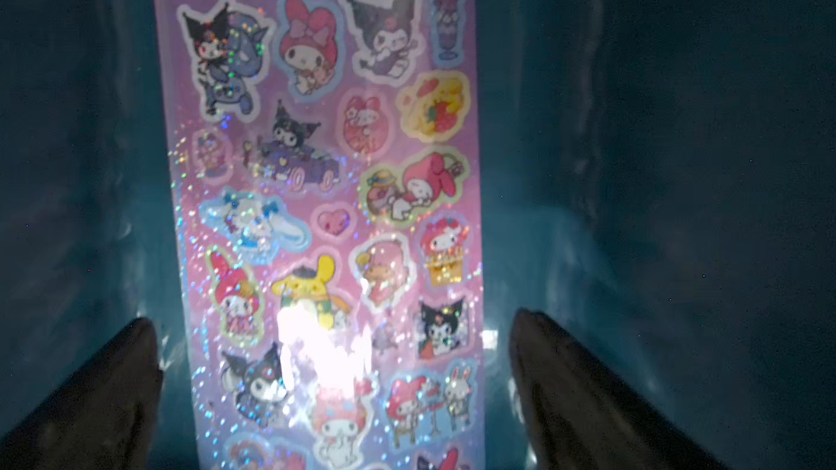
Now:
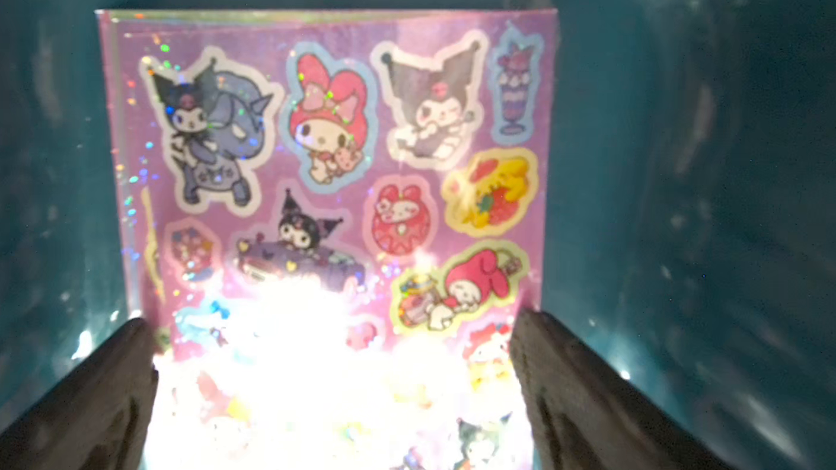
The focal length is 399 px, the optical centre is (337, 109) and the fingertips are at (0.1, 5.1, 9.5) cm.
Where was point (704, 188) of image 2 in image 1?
[600, 89]
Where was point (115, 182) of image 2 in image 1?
[164, 102]
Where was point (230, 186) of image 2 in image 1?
[238, 99]
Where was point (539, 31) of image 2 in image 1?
out of view
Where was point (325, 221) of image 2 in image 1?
[307, 125]
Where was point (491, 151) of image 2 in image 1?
[433, 72]
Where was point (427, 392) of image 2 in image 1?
[393, 273]
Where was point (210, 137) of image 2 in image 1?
[224, 62]
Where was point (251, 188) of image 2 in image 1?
[253, 99]
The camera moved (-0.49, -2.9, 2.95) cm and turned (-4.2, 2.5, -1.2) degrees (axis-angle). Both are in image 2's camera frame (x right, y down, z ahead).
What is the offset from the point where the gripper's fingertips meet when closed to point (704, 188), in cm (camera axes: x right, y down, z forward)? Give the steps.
In image 1: (600, 89)
Lens distortion: small
Corrected for the turn = (600, 89) rotated by (4.2, -2.5, 1.2) degrees = (578, 66)
Parallax in x = 578 − 704 = -126 px
Pixels from centre = 578 − 337 = 241 px
Depth = (focal length × move right − pixels from centre × move ahead) ÷ parallax = (399 × (-0.49) − 241 × 2.95) ÷ (-126) = (-195.51 − 710.95) ÷ (-126) = -906.46 ÷ (-126) = 7.2 cm
Right of the camera = (x − centre x) × depth ÷ focal length = (704 − 337) × 7.2 ÷ 399 = 6.6 cm
Down from the camera = (y − centre y) × depth ÷ focal length = (188 − 109) × 7.2 ÷ 399 = 1.4 cm
From the fingertips = (right, down, depth) − fingertips = (6.6, 1.4, 7.2) − (0.1, 5.1, 9.5) = (6.5, -3.7, -2.3) cm
Would the fingertips close on that exact spot? no
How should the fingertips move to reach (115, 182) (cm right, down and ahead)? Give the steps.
In image 1: (164, 102)
Lens distortion: small
Corrected for the turn = (164, 102) rotated by (4.2, -2.5, 1.2) degrees = (143, 68)
Parallax in y = 68 − 182 = -114 px
Pixels from centre = 68 − 109 = -41 px
Depth = (focal length × move down − pixels from centre × move ahead) ÷ parallax = (399 × (-2.9) − (-41) × 2.95) ÷ (-114) = (-1157.1 − (-120.95)) ÷ (-114) = -1036.15 ÷ (-114) = 9.1 cm
Right of the camera = (x − centre x) × depth ÷ focal length = (115 − 337) × 9.1 ÷ 399 = -5.1 cm
Down from the camera = (y − centre y) × depth ÷ focal length = (182 − 109) × 9.1 ÷ 399 = 1.7 cm
From the fingertips = (right, down, depth) − fingertips = (-5.1, 1.7, 9.1) − (0.1, 5.1, 9.5) = (-5.2, -3.4, -0.4) cm
Would the fingertips close on that exact spot? no
